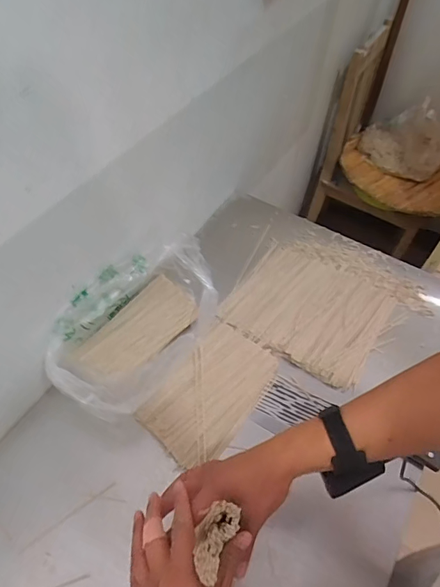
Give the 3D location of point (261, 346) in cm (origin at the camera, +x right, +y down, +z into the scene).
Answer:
(7.9, 10.0, 78.6)

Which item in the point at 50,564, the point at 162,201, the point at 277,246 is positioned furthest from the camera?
the point at 162,201

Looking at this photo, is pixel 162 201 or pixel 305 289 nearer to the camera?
pixel 305 289

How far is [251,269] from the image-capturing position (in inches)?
36.03

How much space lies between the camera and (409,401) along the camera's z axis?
41.2 cm

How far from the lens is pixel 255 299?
86.0cm

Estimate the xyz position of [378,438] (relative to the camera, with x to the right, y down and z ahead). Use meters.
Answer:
(0.163, 0.150, 0.426)

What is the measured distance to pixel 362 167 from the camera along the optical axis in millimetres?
1542

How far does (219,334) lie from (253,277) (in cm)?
17.0

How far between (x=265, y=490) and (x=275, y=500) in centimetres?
1.5

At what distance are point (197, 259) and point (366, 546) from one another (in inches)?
24.04

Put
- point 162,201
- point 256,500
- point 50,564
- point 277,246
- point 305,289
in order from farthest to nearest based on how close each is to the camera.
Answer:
point 162,201, point 277,246, point 305,289, point 50,564, point 256,500

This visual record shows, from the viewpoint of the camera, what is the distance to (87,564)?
1.897 feet

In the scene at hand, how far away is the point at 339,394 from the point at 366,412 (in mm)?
320

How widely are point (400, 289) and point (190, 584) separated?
28.16 inches

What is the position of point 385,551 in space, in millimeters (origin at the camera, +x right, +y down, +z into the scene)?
(297, 462, 742)

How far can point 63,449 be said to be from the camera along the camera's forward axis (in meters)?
0.738

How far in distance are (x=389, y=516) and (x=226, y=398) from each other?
1.173 feet

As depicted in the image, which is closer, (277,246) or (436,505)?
(436,505)

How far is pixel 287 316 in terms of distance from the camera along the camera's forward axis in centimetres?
82.6

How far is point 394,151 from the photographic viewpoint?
1.545 m

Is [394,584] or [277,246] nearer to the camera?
[394,584]

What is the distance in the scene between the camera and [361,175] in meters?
1.521
